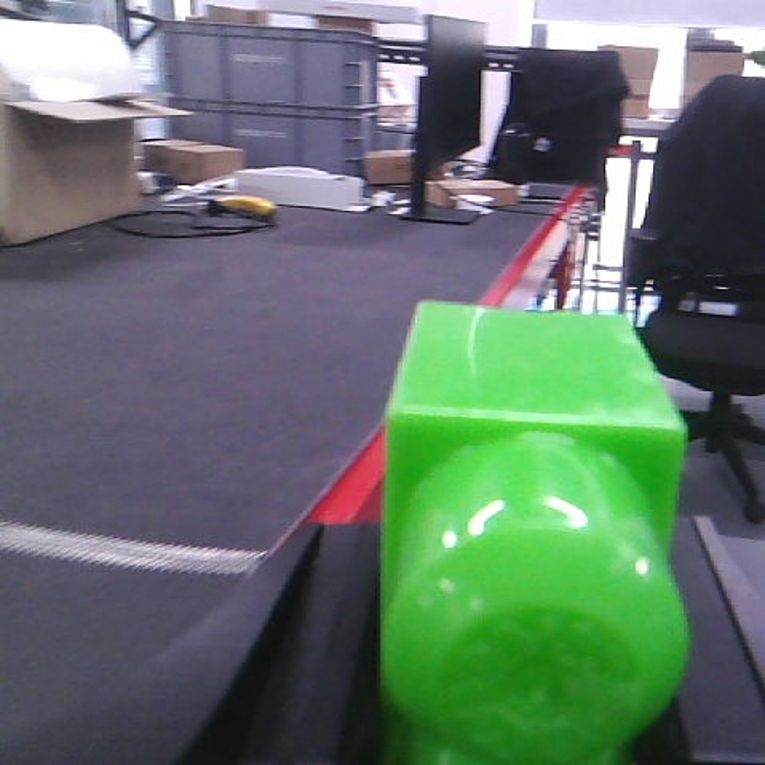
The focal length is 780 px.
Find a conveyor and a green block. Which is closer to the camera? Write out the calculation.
Conveyor: at (160, 348), depth ≈ 100.5 cm
Green block: at (535, 527), depth ≈ 7.7 cm
Depths: 7.7 < 100.5
Closer to the camera: green block
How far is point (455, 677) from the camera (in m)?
0.078
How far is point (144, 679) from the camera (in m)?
0.080
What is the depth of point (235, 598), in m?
0.097
